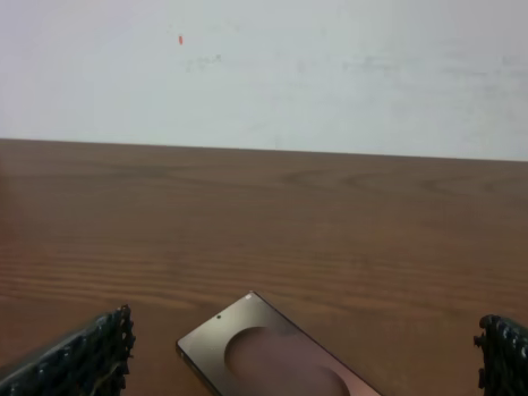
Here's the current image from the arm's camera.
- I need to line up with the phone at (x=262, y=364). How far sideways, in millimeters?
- About 37 millimeters to the left.
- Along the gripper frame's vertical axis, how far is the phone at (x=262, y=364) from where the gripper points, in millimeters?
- Move the gripper 147 millimeters down.
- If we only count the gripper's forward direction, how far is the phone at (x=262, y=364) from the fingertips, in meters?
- Roughly 0.116 meters.
